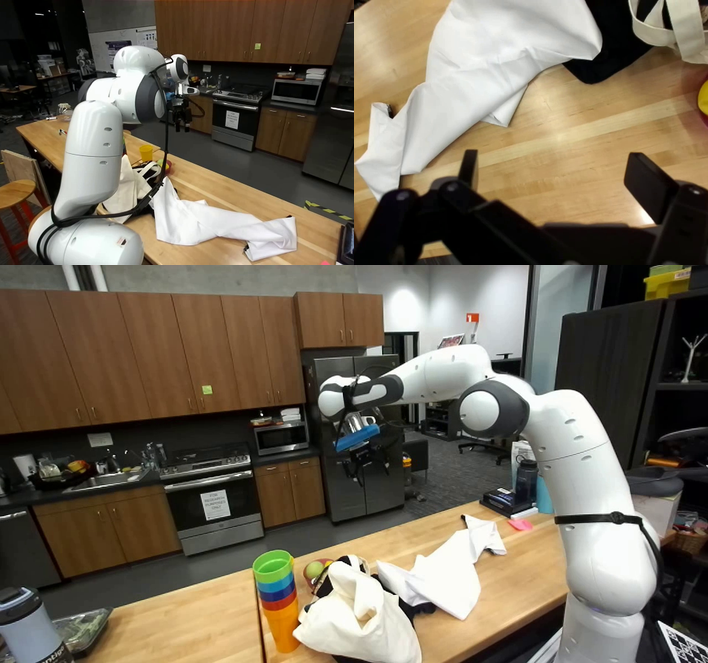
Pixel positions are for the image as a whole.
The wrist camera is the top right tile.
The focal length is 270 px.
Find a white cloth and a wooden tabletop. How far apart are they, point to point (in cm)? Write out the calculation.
White cloth: pixel (475, 81), depth ≈ 50.1 cm
Wooden tabletop: pixel (563, 166), depth ≈ 50.5 cm
Offset in the image plane ≈ 22.9 cm
Depth offset = 50.5 − 50.1 = 0.4 cm
Total distance = √(offset in the image plane² + depth offset²) = √(22.9² + 0.4²) = 22.9 cm
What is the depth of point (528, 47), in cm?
43.5
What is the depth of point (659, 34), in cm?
30.7
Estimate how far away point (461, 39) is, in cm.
51.7
